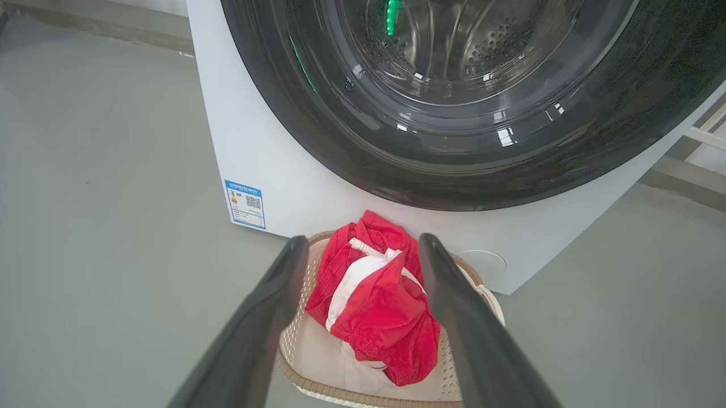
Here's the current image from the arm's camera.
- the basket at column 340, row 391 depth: 279 mm.
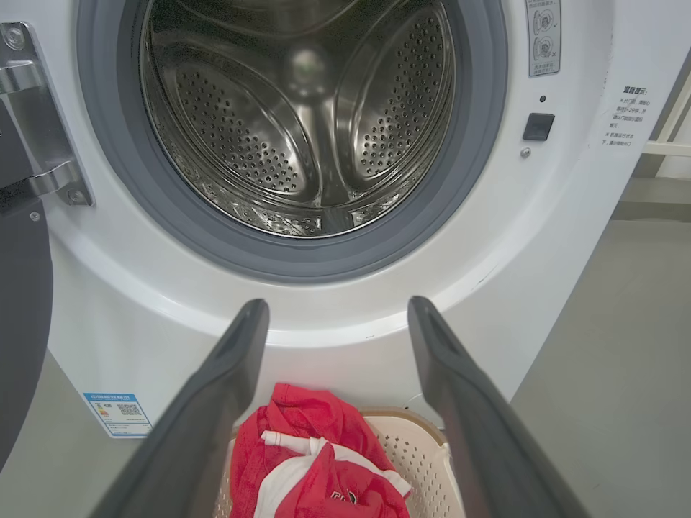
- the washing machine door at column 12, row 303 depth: 241 mm.
